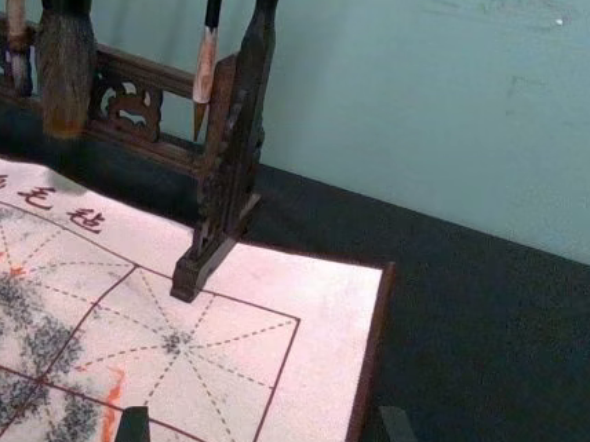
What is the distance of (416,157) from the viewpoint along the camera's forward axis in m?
0.408

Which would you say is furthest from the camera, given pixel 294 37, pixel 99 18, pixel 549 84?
pixel 99 18

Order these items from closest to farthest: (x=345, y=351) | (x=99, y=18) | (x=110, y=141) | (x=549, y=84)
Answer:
(x=345, y=351) → (x=110, y=141) → (x=549, y=84) → (x=99, y=18)

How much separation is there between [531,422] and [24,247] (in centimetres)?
28.9

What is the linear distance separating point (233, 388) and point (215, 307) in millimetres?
56

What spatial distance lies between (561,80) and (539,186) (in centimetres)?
7.2

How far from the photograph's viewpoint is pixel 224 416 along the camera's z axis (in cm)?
24.3

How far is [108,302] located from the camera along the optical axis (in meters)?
0.276

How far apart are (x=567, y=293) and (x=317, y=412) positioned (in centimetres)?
20.5

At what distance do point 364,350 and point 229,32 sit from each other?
0.835 ft

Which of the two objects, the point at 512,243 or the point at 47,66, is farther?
the point at 512,243

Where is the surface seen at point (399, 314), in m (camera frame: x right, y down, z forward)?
(0.061, 0.056, 0.326)

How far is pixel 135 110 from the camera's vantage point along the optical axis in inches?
12.33

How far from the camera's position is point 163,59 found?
0.431 metres

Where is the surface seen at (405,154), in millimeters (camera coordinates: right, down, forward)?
(80, -48, 410)

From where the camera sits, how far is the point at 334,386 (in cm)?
27.4

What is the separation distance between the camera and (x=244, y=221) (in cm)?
35.0

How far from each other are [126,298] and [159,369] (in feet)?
0.171

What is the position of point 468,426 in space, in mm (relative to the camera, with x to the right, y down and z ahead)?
(86, 103, 274)

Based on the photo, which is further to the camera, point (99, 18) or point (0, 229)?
point (99, 18)

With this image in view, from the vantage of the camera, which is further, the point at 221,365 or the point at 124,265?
the point at 124,265

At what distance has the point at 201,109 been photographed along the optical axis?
28.5 cm

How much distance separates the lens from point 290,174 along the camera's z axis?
44.0 centimetres
